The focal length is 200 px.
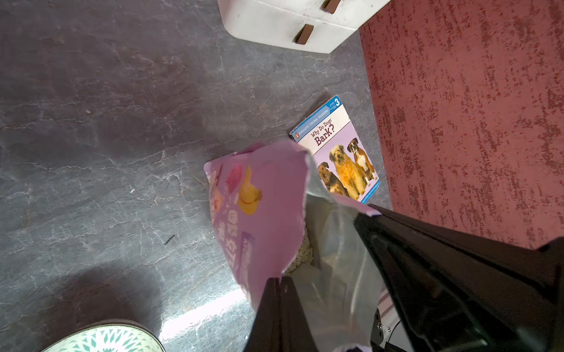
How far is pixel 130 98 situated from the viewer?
0.252 metres

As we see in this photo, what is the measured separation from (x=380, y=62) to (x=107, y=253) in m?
0.721

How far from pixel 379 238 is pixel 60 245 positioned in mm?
302

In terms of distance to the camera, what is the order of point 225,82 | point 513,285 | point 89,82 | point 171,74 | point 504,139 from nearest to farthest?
1. point 513,285
2. point 89,82
3. point 171,74
4. point 225,82
5. point 504,139

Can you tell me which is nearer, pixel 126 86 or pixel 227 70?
pixel 126 86

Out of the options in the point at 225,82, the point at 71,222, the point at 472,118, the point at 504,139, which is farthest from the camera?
the point at 472,118

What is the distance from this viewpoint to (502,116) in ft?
1.300

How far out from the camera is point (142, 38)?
0.267m

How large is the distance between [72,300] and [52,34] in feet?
0.893

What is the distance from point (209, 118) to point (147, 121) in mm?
79

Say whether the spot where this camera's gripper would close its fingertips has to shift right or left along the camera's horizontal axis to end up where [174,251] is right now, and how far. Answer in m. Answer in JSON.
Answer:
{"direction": "left", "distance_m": 0.137}

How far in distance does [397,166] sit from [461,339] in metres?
0.561

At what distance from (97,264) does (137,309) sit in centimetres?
6.6

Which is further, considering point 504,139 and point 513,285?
point 504,139

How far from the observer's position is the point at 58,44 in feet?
0.729

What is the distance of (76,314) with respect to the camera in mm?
205

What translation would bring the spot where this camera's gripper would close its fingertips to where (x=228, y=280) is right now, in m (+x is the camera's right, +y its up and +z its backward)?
(-0.074, -0.095, -0.195)

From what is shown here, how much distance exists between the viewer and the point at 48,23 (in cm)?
21.9

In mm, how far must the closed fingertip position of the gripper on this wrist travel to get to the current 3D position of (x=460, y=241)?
92

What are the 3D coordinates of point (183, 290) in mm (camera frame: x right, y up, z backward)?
(-125, -141, -258)

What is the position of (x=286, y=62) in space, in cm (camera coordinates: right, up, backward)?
(1.4, 21.2, -39.8)

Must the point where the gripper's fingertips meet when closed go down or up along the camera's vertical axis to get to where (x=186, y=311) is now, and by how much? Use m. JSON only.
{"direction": "down", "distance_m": 0.116}

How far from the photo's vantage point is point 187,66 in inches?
11.61

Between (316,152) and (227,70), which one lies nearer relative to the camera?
(227,70)

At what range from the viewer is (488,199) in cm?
42.8

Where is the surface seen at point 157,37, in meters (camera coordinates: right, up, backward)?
(-0.171, 0.181, -0.277)

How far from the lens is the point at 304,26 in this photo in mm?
353
